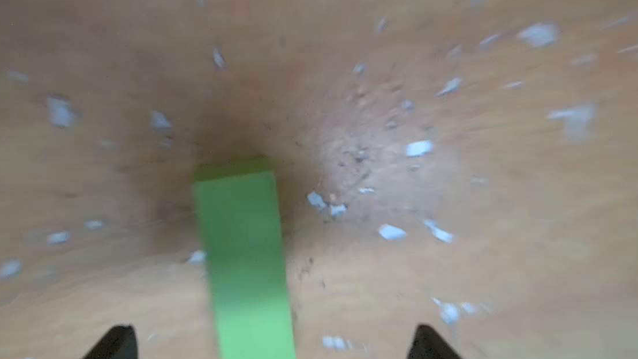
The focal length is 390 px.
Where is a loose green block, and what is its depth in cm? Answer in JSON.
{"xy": [246, 279], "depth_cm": 11.8}
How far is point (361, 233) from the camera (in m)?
0.13
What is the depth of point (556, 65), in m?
0.12
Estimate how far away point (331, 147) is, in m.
0.12
